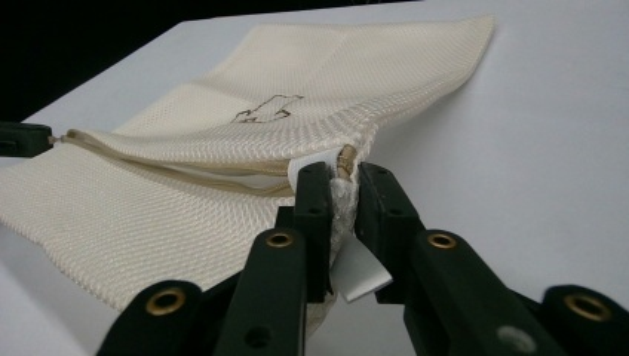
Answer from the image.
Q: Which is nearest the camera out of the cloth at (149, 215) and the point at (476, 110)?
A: the cloth at (149, 215)
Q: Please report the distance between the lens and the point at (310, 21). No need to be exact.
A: 43cm
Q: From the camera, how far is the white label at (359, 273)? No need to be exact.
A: 8cm
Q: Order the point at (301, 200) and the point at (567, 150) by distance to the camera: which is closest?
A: the point at (301, 200)
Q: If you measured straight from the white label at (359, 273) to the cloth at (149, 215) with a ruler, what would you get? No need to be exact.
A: 16cm
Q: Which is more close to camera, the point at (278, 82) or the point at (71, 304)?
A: the point at (71, 304)
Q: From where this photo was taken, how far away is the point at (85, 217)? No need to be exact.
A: 20cm
